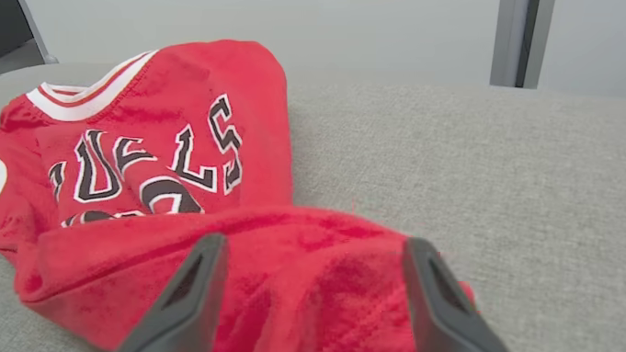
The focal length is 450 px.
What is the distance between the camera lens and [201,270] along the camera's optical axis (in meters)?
0.091

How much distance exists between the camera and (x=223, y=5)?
2.556 ft

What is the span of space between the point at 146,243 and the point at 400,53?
0.600 metres

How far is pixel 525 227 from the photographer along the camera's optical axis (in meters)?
0.204

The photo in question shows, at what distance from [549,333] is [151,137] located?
0.741 ft

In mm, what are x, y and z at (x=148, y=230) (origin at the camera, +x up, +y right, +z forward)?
(-18, -56, 153)

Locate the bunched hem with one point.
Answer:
[304,331]

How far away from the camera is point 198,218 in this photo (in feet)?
0.499

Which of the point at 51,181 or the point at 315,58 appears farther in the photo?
the point at 315,58

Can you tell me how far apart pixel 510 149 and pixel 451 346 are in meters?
0.218

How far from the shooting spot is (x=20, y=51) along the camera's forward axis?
6.358 ft

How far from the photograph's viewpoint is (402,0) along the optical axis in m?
0.645

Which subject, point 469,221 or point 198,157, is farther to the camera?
point 198,157

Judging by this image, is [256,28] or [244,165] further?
[256,28]

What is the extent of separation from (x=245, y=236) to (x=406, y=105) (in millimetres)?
229

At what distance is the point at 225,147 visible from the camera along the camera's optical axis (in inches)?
9.21

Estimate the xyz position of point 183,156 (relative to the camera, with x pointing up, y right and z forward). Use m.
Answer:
(0.010, -0.068, 0.240)

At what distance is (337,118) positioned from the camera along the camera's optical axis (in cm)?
32.6
